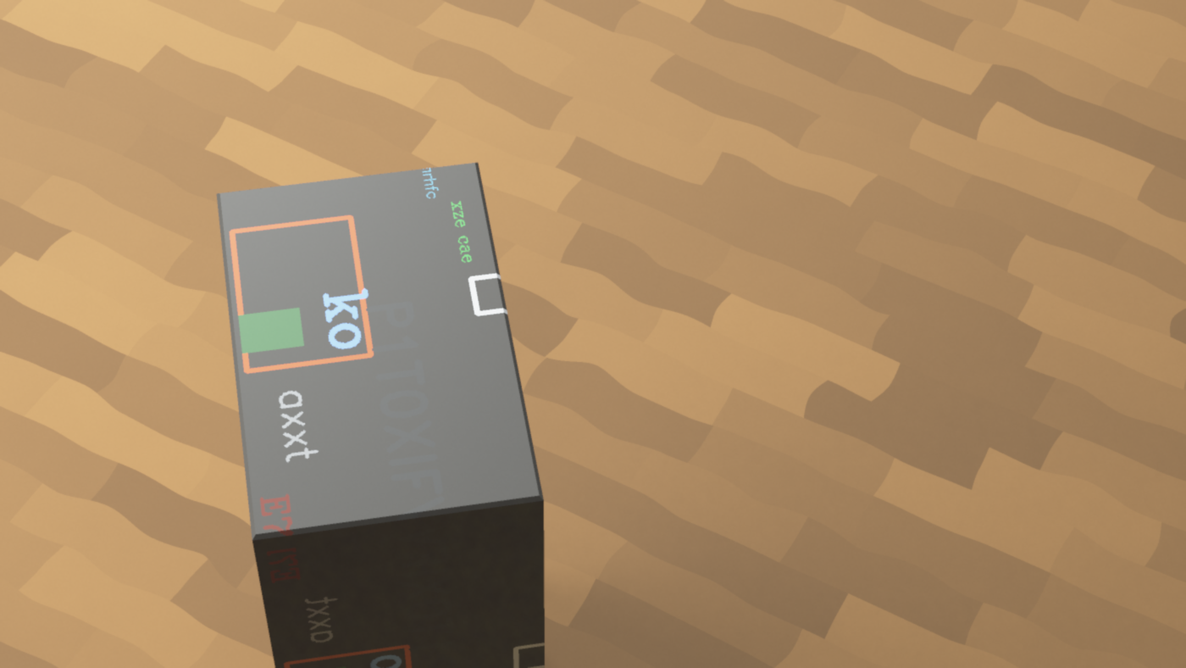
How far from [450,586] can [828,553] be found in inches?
7.80

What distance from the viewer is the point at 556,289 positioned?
2.360ft

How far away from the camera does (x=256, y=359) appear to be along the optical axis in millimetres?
490

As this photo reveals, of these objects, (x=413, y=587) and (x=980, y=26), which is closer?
(x=413, y=587)

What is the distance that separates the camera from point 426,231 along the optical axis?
511 mm

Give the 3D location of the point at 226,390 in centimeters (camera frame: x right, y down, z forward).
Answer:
(-10.6, 1.6, 69.5)

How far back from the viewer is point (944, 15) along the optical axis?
2.604 feet

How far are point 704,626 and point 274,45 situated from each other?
25.6 centimetres

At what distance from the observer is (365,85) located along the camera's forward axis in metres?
0.77

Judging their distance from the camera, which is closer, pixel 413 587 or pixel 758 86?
pixel 413 587

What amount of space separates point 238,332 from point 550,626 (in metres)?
0.18

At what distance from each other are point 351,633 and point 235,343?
0.212ft

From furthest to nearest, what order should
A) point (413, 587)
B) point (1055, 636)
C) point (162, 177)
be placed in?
point (162, 177) → point (1055, 636) → point (413, 587)

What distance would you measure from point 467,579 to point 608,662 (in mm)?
160

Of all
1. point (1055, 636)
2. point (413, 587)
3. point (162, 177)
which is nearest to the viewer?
point (413, 587)

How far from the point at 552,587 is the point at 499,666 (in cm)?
13.8

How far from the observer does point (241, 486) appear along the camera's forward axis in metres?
0.67

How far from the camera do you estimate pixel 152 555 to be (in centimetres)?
65.9

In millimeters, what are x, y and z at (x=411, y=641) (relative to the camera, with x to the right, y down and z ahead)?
(-38, 64, 503)

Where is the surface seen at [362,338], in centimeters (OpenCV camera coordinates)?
(-4.8, 0.1, 49.3)

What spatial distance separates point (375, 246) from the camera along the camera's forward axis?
1.669 feet

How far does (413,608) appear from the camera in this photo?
19.40 inches

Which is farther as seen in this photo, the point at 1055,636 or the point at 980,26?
the point at 980,26
